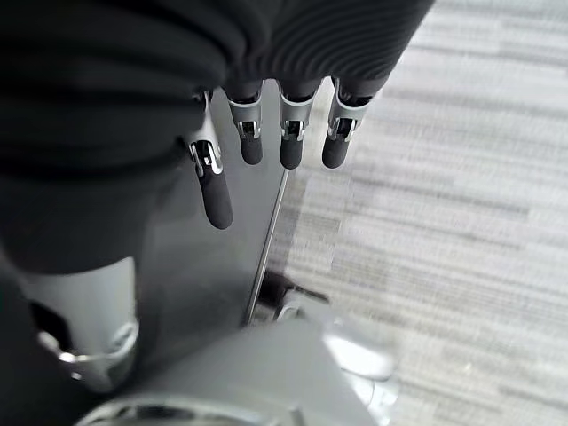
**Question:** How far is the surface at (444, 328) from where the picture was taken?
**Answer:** 0.505 m

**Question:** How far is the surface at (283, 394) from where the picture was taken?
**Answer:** 0.135 m

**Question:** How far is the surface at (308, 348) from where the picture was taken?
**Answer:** 0.181 m

